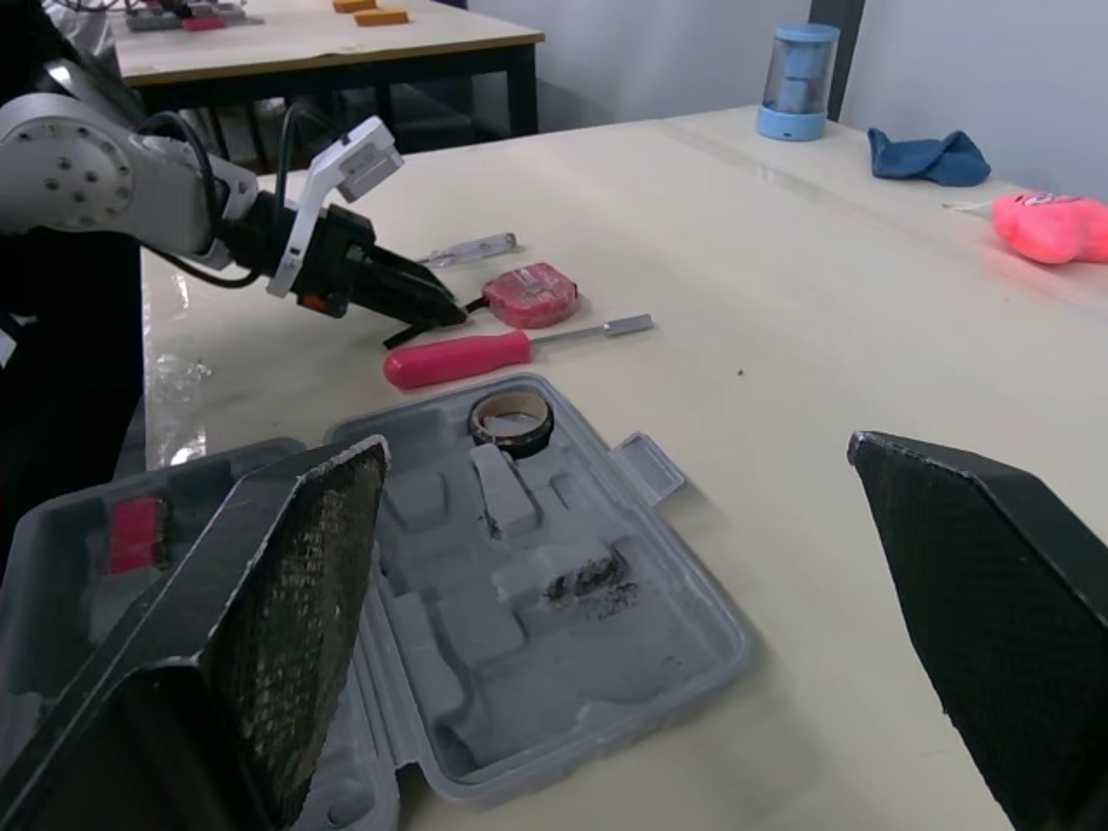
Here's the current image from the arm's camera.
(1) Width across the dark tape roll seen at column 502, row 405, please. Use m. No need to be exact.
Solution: Roughly 0.04m.
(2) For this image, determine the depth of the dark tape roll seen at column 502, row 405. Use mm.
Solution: Roughly 362mm.
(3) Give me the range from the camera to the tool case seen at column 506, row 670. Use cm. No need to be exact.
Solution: Roughly 24cm.
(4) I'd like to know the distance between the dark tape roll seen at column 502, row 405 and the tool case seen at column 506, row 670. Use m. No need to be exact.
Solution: Roughly 0.16m.
